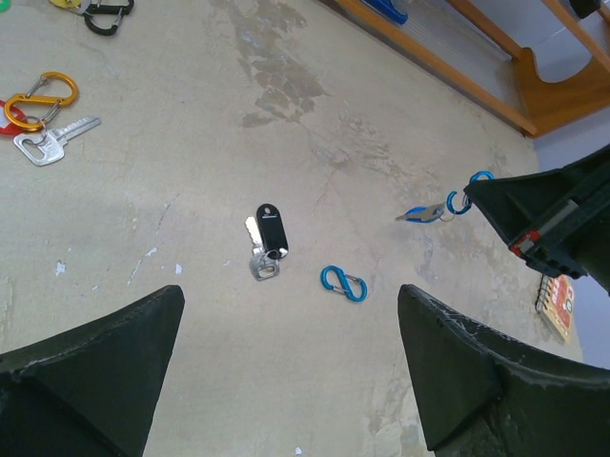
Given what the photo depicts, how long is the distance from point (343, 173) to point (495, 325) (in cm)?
27.9

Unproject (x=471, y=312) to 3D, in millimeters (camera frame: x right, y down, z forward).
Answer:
(195, 98, 444)

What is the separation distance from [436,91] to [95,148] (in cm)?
45.1

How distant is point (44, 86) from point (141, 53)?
0.077 meters

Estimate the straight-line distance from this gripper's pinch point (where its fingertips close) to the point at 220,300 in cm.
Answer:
14.4

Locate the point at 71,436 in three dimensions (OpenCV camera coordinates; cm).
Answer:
(-5.1, 4.3, 7.8)

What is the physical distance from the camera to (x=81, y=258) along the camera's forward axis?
0.763 feet

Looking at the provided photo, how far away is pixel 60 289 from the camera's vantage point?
0.730ft

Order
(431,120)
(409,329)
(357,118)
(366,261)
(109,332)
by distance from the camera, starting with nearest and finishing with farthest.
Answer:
(109,332) → (409,329) → (366,261) → (357,118) → (431,120)

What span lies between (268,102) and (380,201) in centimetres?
15.6

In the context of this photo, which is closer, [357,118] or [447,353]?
[447,353]

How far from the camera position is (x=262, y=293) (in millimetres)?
297

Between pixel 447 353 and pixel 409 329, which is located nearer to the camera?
pixel 447 353

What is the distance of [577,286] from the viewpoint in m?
0.612

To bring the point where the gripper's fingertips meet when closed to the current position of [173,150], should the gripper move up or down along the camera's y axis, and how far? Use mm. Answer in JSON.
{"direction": "up", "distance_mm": 87}

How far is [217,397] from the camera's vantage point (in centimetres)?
25.8

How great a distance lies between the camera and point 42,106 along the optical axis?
0.793 feet

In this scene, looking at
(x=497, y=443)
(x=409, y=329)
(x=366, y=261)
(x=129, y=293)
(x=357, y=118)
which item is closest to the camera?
(x=497, y=443)

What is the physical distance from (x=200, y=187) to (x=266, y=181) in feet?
0.198

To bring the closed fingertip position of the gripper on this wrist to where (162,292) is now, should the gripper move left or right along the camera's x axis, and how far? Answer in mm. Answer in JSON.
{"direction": "left", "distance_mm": 44}

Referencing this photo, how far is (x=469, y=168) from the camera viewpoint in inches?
20.75

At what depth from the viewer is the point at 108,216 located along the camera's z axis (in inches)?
9.76

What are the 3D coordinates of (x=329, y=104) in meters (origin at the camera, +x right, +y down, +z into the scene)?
(0.021, -0.137, 0.397)

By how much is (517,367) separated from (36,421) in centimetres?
9.0

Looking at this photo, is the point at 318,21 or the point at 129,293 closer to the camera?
the point at 129,293

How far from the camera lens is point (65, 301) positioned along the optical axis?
0.223 meters

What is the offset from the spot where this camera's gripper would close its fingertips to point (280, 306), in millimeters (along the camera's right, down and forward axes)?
(-16, 36, 156)
